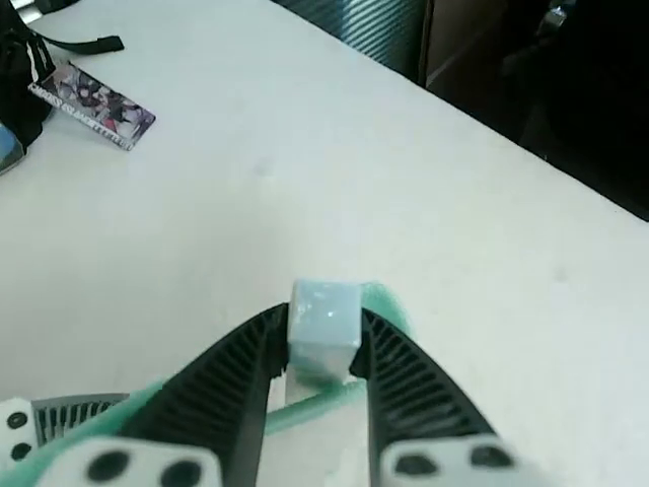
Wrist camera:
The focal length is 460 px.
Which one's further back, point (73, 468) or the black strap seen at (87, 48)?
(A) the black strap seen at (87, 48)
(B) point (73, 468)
A
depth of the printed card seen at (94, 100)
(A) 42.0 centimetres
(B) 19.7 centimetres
A
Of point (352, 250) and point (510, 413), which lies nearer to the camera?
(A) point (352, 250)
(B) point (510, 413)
B
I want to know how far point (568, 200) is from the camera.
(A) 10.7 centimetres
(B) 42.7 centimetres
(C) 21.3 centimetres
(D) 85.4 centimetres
B
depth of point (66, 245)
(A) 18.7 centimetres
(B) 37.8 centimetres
B
